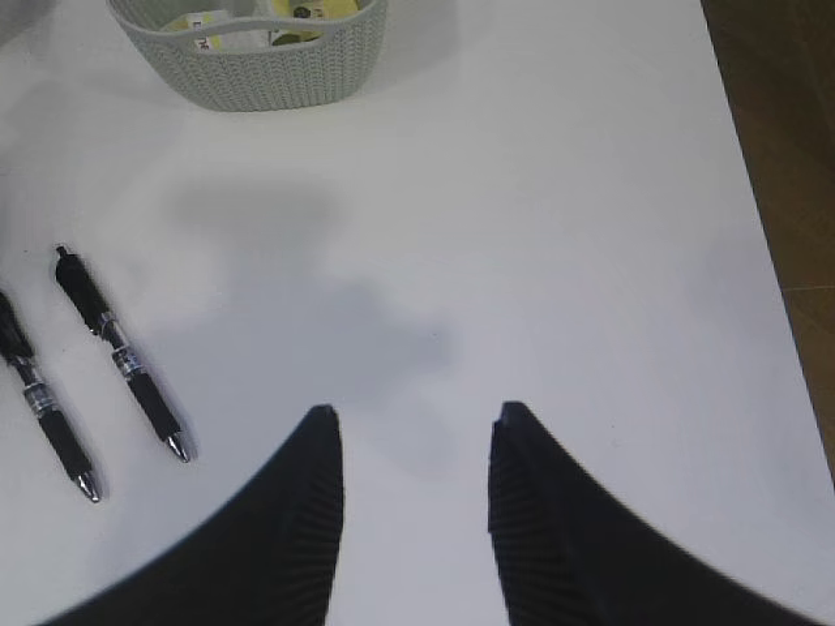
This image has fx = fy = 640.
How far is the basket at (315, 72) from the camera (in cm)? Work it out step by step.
Physical size ~ 12.9 cm
Edges: (144, 55), (377, 55)
Size in pixels = 377 - 144 = 233 px
Distance = focal length * physical size / size in pixels = 640 * 12.9 / 233 = 35.4 cm
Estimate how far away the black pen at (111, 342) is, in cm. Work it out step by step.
Physical size ~ 14.5 cm
Edges: (57, 251), (184, 462)
Size in pixels = sqrt((184 - 57)**2 + (462 - 251)**2) = 246 px
Distance = focal length * physical size / size in pixels = 640 * 14.5 / 246 = 37.7 cm
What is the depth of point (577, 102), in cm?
42.8
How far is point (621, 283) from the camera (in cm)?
39.1
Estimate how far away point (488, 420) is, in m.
0.362
